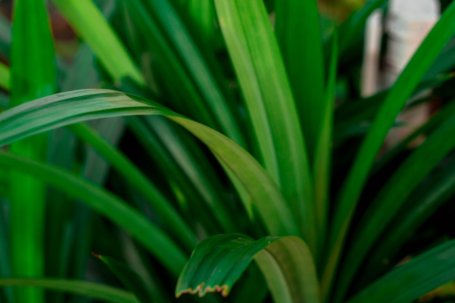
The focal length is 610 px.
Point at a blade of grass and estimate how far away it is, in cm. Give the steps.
Pixel: (325, 148)
Opposite edges: (316, 261), (334, 34)
Apparent size = √((334 − 316)² + (261 − 34)²) = 228 px
Real size ≈ 21.7 cm
Depth = focal length × real size / apparent size = 610 × 21.7 / 228 = 58.1 cm
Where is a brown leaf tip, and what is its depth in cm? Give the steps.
Pixel: (205, 290)
Opposite edges: (175, 295), (229, 289)
Apparent size = √((229 − 175)² + (295 − 289)²) = 54 px
Real size ≈ 3.9 cm
Depth = focal length × real size / apparent size = 610 × 3.9 / 54 = 44.1 cm
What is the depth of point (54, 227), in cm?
68.8
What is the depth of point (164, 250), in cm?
62.8
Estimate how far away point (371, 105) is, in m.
0.74
